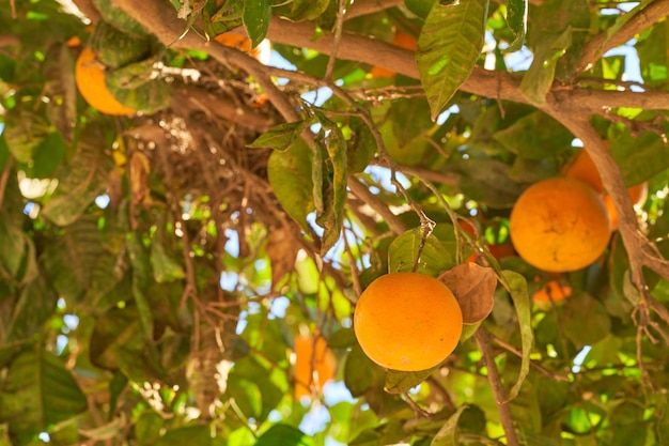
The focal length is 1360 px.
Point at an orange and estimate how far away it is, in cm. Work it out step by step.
Location: (407, 321)
Endpoints: (354, 317), (462, 326)
Apparent span = sqrt((462 - 354)**2 + (326 - 317)**2) = 108 px
Real span ~ 7.1 cm
Depth = focal length * real span / apparent span = 1360 * 7.1 / 108 = 89.4 cm
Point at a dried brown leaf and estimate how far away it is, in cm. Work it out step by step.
Location: (472, 290)
Endpoints: (462, 264), (483, 319)
Apparent span = sqrt((483 - 462)**2 + (319 - 264)**2) = 59 px
Real span ~ 4.1 cm
Depth = focal length * real span / apparent span = 1360 * 4.1 / 59 = 94.5 cm
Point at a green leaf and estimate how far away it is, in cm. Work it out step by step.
Location: (524, 323)
Endpoints: (517, 273), (517, 394)
Apparent span = 394 - 273 = 121 px
Real span ~ 8.6 cm
Depth = focal length * real span / apparent span = 1360 * 8.6 / 121 = 96.7 cm
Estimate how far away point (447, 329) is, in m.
0.892
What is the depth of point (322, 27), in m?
1.027
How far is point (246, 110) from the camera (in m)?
1.335
